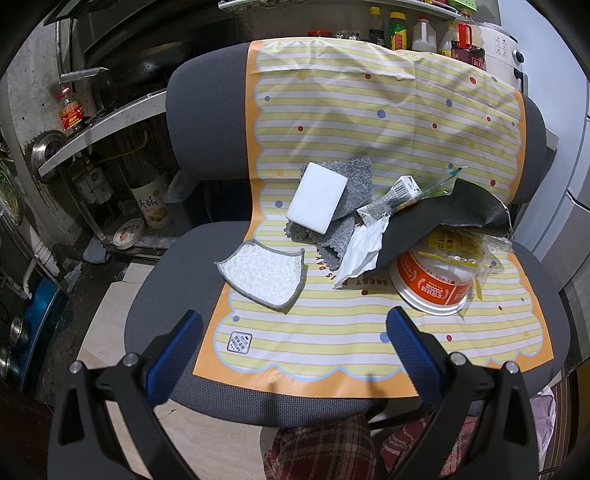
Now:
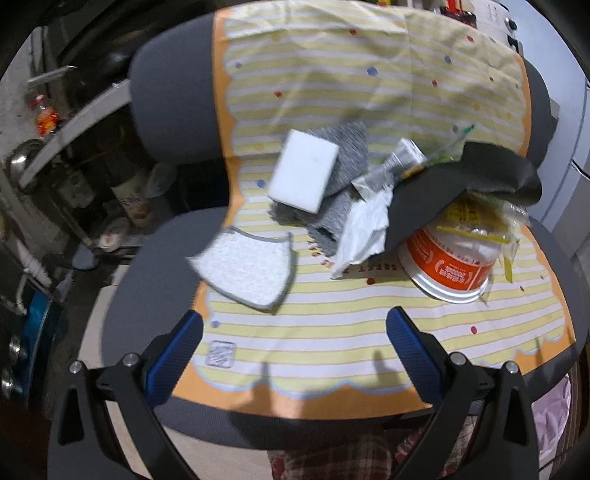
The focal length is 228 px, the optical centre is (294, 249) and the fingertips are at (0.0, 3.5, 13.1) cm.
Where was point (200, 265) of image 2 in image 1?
[225, 270]
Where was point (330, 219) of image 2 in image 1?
[335, 240]
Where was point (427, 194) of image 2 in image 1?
[415, 224]
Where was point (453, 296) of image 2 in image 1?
[432, 309]
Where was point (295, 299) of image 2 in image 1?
[302, 302]
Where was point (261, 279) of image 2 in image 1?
[276, 285]
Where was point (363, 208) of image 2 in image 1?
[363, 232]
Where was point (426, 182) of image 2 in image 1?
[415, 214]
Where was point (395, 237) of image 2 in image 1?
[385, 258]
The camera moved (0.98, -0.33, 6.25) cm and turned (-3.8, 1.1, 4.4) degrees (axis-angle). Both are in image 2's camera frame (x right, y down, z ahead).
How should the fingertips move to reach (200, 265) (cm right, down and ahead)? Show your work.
In image 1: (225, 270)
Lens distortion: too large to triangulate
Depth: about 28.0 cm
Right of the camera: about -12.3 cm
Down from the camera: about 2.1 cm
Offset = (right, down, depth) - fingertips = (-12.3, 2.1, 28.0) - (0.0, 3.5, 13.1) = (-12.3, -1.4, 14.9) cm
Between the fingers? no
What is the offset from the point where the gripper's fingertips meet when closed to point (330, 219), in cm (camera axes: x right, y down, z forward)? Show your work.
In image 1: (335, 240)
Lens distortion: small
Corrected for the turn = (335, 240) rotated by (3.8, -1.1, -4.4) degrees = (329, 222)
Parallax in y = 222 - 219 = 3 px, too small to triangulate
Depth: about 29.2 cm
Right of the camera = (x - centre x) * depth / focal length = (330 - 294) * 29.2 / 228 = 4.6 cm
Down from the camera = (y - centre y) * depth / focal length = (219 - 249) * 29.2 / 228 = -3.8 cm
Offset = (right, down, depth) - fingertips = (4.6, -3.8, 29.2) - (0.0, 3.5, 13.1) = (4.6, -7.3, 16.1) cm
Between the fingers? no
